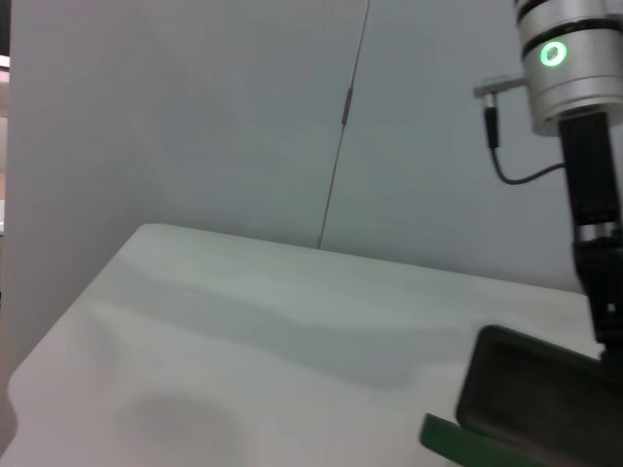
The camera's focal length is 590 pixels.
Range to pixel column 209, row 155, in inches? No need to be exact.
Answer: Estimated at 27 inches.
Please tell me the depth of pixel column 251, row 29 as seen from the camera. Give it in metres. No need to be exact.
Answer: About 0.65 metres.
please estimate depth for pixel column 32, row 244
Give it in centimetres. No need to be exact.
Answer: Pixel column 32, row 244 sits about 72 centimetres away.
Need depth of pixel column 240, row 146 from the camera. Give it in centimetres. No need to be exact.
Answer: Looks like 69 centimetres.
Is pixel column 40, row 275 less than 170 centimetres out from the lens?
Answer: yes
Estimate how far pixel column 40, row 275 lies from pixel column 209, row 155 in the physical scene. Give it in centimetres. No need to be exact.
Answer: About 26 centimetres apart.
